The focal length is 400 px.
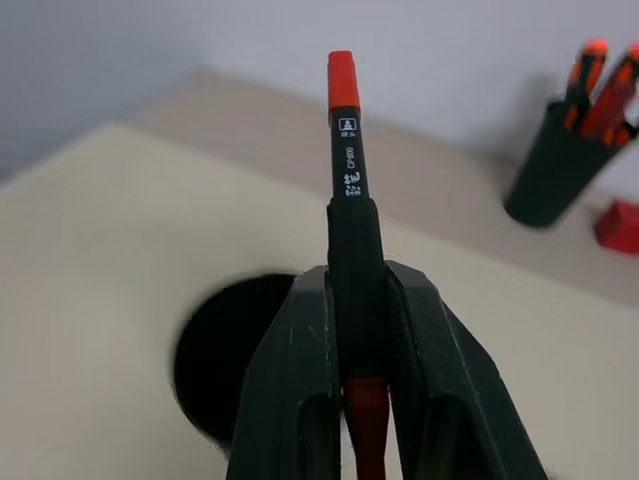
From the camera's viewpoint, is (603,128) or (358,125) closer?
(358,125)

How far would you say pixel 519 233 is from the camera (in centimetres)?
41.7

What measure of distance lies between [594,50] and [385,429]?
0.423 meters

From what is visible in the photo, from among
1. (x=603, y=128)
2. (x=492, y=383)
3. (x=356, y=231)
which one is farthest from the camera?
(x=603, y=128)

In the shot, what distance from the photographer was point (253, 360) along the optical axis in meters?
0.067

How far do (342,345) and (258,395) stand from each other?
0.027 metres

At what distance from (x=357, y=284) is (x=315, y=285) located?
10 millimetres

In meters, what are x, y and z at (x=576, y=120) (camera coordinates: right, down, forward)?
(0.235, -0.111, 0.357)

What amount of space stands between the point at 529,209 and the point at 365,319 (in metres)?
0.400

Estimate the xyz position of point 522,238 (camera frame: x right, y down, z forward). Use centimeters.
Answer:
(21.3, -0.3, 41.3)

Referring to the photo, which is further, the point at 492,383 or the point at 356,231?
the point at 356,231

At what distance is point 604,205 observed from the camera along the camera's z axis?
473 mm

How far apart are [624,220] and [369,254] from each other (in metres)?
0.434

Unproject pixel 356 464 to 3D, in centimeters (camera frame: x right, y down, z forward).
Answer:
(0.7, 4.4, 7.7)

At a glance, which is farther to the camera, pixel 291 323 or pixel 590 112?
pixel 590 112

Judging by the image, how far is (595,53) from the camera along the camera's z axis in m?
0.356

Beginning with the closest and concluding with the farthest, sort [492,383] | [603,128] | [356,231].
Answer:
[492,383]
[356,231]
[603,128]

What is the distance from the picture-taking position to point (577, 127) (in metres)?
0.357

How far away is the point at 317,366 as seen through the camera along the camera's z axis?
0.204 ft

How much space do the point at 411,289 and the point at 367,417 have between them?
0.087ft

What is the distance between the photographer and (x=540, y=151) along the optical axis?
0.386 metres

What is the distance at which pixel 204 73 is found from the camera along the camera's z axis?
1.885 ft

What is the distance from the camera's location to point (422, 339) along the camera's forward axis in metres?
0.066
